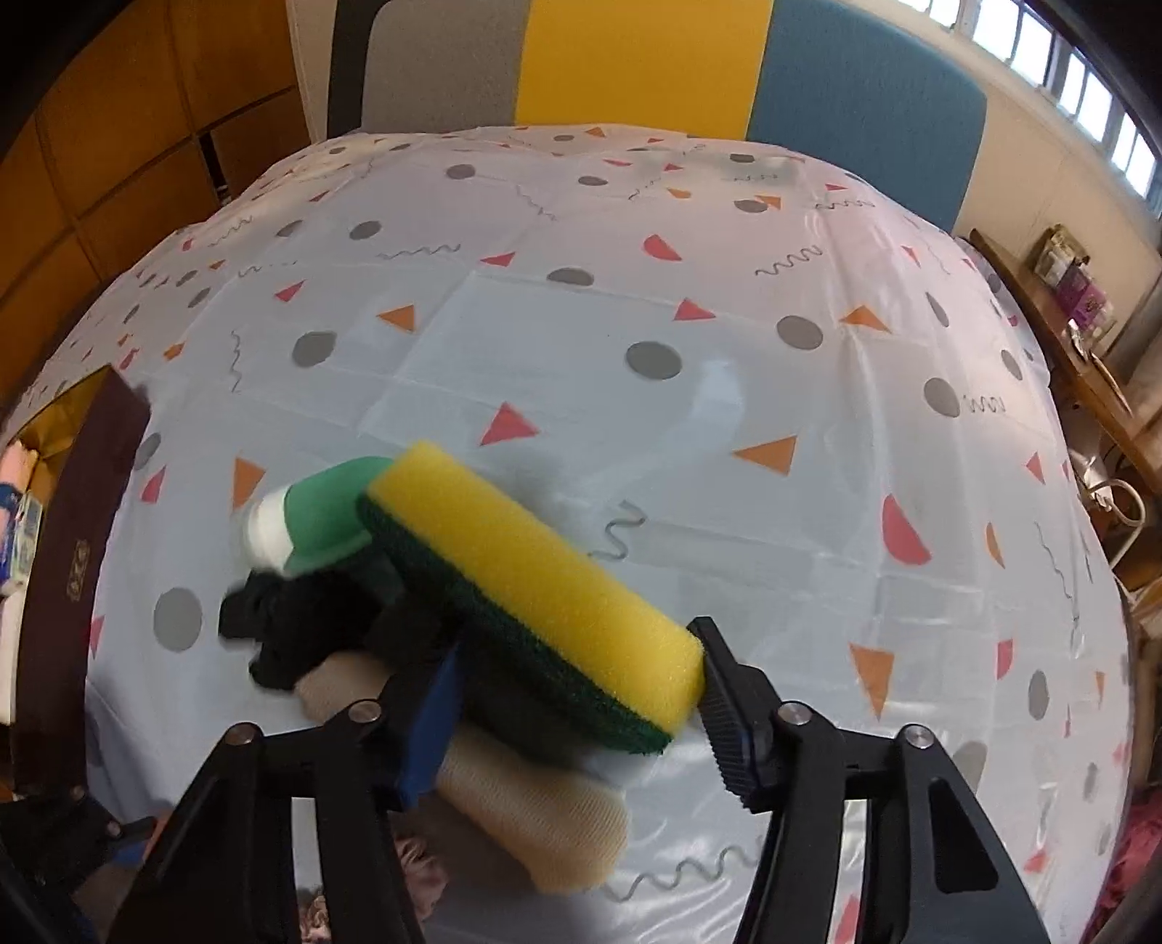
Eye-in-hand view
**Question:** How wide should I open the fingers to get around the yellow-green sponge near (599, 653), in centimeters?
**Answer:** 2.8 cm.

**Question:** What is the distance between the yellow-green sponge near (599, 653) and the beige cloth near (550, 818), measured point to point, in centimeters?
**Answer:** 5.3 cm.

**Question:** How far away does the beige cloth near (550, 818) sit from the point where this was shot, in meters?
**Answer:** 0.097 m.

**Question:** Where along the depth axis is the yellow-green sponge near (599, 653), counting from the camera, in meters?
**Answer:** 0.091 m.

